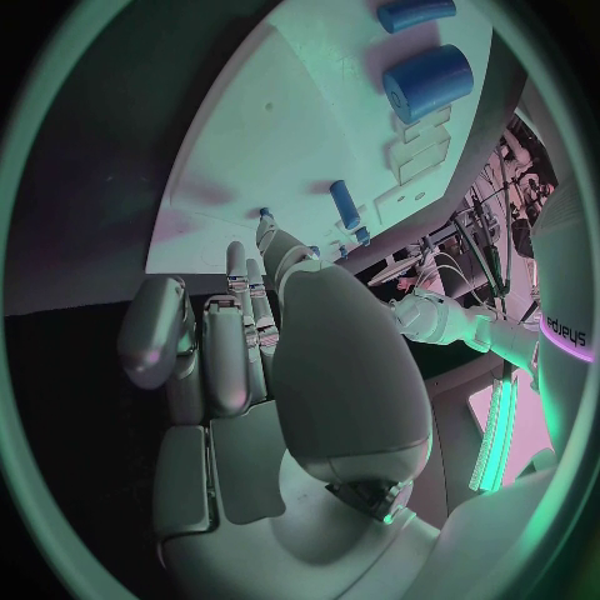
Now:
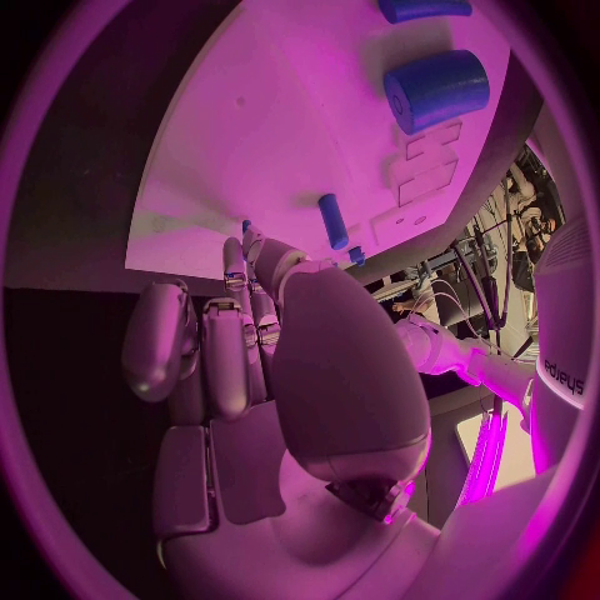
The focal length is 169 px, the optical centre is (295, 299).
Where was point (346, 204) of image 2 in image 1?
[353, 188]
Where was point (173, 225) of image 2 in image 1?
[195, 224]
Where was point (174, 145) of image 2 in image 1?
[203, 146]
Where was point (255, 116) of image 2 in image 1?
[277, 117]
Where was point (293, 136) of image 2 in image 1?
[308, 133]
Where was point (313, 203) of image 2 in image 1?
[325, 189]
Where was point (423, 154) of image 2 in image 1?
[419, 136]
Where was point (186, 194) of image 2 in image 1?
[211, 192]
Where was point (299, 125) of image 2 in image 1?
[313, 123]
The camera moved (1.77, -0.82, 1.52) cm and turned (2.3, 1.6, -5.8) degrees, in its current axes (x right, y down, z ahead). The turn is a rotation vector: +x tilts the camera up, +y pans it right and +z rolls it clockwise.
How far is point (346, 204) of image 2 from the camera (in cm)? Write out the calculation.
Match in image 1: (353, 188)
Lens distortion: too large to triangulate
Depth ≈ 16.9 cm
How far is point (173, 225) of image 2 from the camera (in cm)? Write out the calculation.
Match in image 1: (195, 224)
Lens distortion: too large to triangulate
Depth ≈ 12.6 cm
